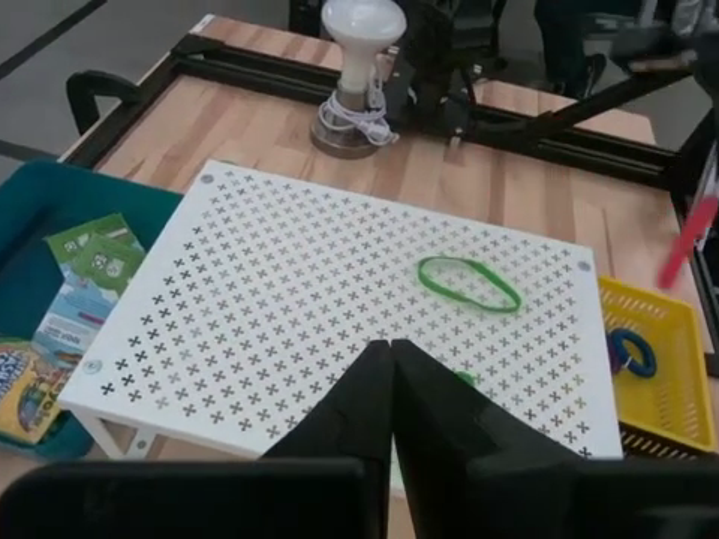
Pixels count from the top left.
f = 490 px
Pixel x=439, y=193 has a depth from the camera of 0.620 meters.
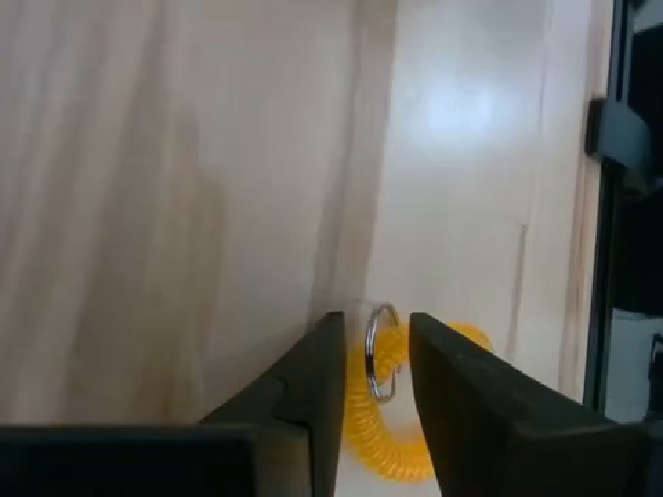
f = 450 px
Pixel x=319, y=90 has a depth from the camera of 0.104 meters.
